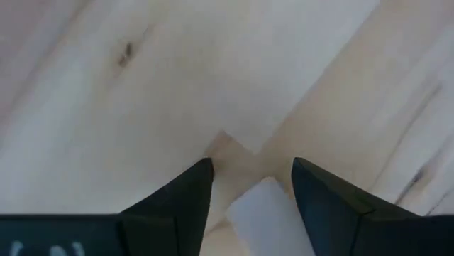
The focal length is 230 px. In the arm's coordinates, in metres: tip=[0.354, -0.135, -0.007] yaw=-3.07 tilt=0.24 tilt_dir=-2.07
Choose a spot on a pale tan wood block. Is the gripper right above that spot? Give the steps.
Pale tan wood block: at (259, 207)
Where the gripper would land: (250, 166)
Error right in the picture ≈ 0.003 m
Error up in the picture ≈ -0.019 m
Picture right, in the arm's axes = (cos(yaw), sin(yaw)) = (cos(-3.07), sin(-3.07)) = (-0.997, -0.072)
Picture up, in the arm's axes = (-sin(yaw), cos(yaw)) = (0.072, -0.997)
Move = error right × picture right + error up × picture up = 0.003 × (-0.997, -0.072) + (-0.019) × (0.072, -0.997) = (-0.004, 0.019) m
Goal = tip + move = (0.354, -0.135) + (-0.004, 0.019) = (0.350, -0.116) m
Length of the move = √((-0.004)² + 0.019²) = 0.019 m
Lined up (within 0.02 m)? 0.019 < 0.02, so yes
